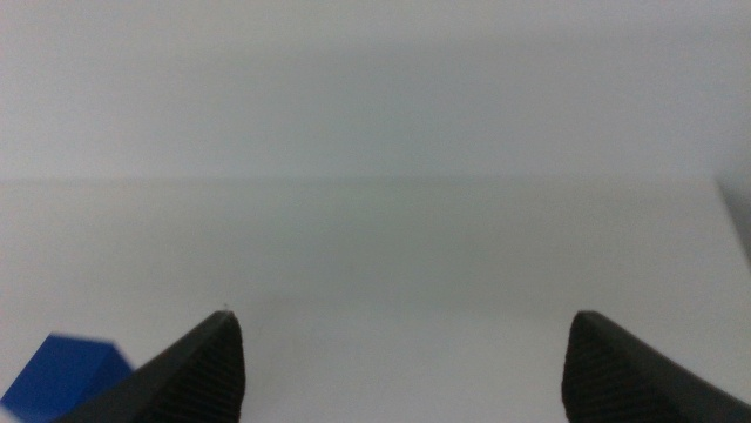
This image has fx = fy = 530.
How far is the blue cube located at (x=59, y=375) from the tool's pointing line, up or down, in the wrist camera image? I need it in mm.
About 153 millimetres down.
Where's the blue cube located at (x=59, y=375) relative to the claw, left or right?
The answer is left.
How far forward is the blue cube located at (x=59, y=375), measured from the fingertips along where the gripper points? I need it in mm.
About 191 millimetres, forward only.
